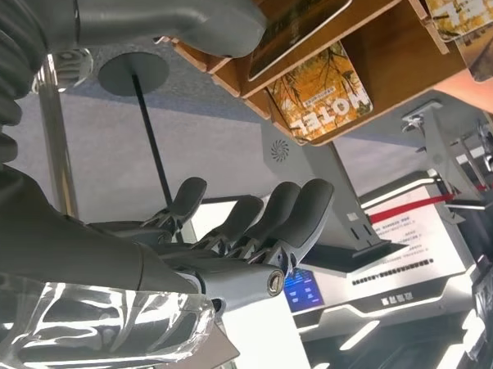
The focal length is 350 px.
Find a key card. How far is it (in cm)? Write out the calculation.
Location: (323, 91)
Edge pixels: (283, 117), (358, 76)
Span in pixels = sqrt((358 - 283)^2 + (117 - 76)^2) = 85 px
Real span: about 5.0 cm
Depth = focal length * real span / span in pixels = 350 * 5.0 / 85 = 20.6 cm
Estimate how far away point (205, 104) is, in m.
1.779
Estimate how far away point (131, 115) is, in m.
1.667
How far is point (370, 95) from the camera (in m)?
0.199
